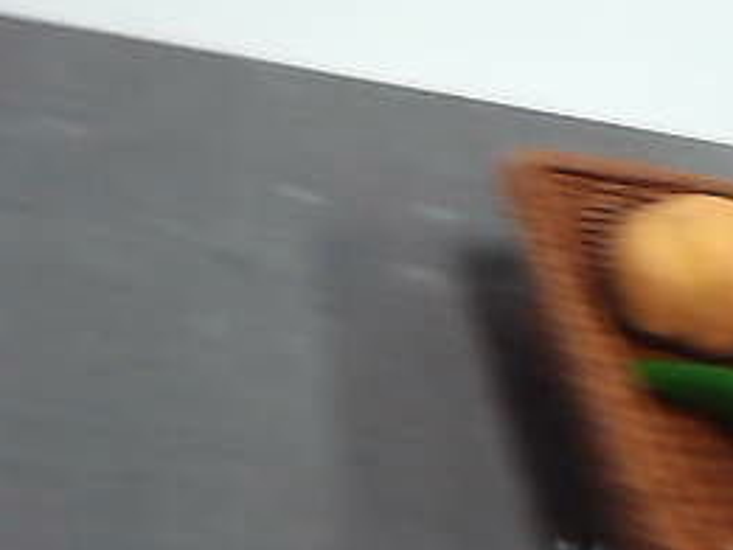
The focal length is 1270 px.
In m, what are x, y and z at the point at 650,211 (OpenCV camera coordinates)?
(0.110, -0.025, 0.488)

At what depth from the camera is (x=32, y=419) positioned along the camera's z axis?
39.8 cm

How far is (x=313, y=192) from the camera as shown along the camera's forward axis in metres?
0.603

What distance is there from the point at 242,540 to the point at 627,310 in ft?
0.629

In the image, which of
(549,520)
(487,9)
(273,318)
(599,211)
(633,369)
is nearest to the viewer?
(549,520)

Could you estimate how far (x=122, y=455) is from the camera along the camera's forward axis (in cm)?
38.9

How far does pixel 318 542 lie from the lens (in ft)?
1.202

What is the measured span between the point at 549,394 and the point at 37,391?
0.576ft

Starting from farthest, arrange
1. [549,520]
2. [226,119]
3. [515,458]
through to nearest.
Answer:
[226,119] > [515,458] > [549,520]

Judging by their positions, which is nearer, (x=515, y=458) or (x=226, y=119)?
(x=515, y=458)

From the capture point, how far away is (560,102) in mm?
797

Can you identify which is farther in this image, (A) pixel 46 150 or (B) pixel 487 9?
(B) pixel 487 9

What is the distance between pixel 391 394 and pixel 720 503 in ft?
0.396

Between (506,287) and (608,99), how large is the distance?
0.955ft

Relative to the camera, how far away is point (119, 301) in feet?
1.550

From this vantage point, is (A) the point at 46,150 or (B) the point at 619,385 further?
(A) the point at 46,150

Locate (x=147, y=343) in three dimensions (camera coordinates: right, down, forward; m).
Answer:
(-0.073, 0.024, 0.449)

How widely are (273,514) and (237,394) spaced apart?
0.065 meters

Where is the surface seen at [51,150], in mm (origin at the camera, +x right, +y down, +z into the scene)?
(-133, -53, 584)

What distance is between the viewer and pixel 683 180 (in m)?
0.527

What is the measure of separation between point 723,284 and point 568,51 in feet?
1.135

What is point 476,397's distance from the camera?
1.501 feet

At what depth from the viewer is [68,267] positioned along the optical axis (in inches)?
19.30
